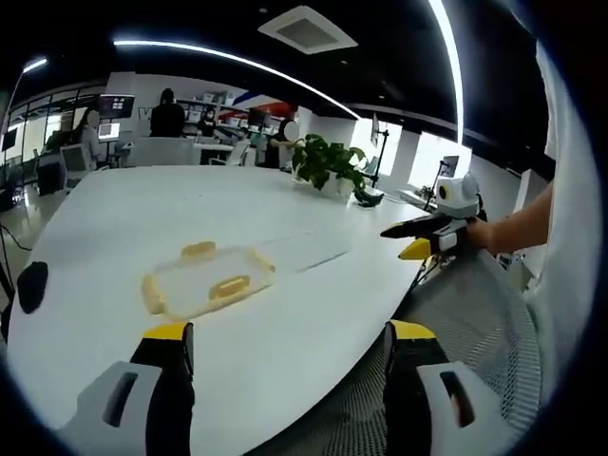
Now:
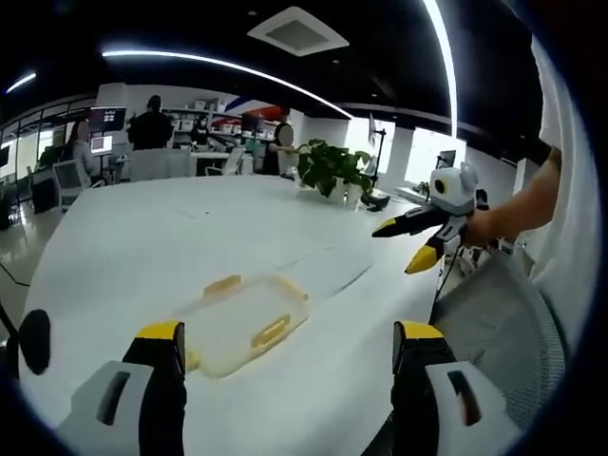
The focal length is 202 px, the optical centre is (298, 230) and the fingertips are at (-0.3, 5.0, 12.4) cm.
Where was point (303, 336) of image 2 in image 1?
[264, 299]
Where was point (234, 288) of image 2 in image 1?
[208, 254]
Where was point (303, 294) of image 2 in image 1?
[270, 265]
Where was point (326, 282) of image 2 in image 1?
[297, 260]
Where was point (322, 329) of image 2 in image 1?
[282, 295]
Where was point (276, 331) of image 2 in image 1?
[234, 287]
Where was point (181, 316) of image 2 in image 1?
[160, 272]
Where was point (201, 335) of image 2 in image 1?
[172, 288]
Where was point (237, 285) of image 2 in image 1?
[211, 252]
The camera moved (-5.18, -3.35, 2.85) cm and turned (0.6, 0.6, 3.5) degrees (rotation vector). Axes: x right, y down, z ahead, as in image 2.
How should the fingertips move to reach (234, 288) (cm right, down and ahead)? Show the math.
Same point in image 1: (208, 254)
Lens distortion: too large to triangulate
Depth by eye ≈ 27.7 cm
Right of the camera ≈ -9.5 cm
Down from the camera ≈ 8.5 cm
From the fingertips = (right, down, depth) - fingertips = (-9.5, 8.5, 27.7) - (-0.3, 5.0, 12.4) = (-9.2, 3.5, 15.3) cm
Between the fingers? no
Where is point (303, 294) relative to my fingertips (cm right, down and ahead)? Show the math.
Same point in image 1: (270, 265)
Lens distortion: small
With the camera's turn undone = (270, 265) rotated by (-0.6, -0.6, -3.5) degrees = (270, 269)
Shift in x = 270 - 303 = -33 px
Pixels from centre = 270 - 298 = -28 px
Depth = (focal length · move right - pixels from centre · move ahead) / shift = (202 · (-5.18) - (-28) · 2.85) / (-33) = (-1046.36 - (-79.8)) / (-33) = -966.56 / (-33) = 29.3 cm
Right of the camera ≈ 0.7 cm
Down from the camera ≈ 9.7 cm
From the fingertips = (right, down, depth) - fingertips = (0.7, 9.7, 29.3) - (-0.3, 5.0, 12.4) = (1.0, 4.7, 16.9) cm
Between the fingers? no
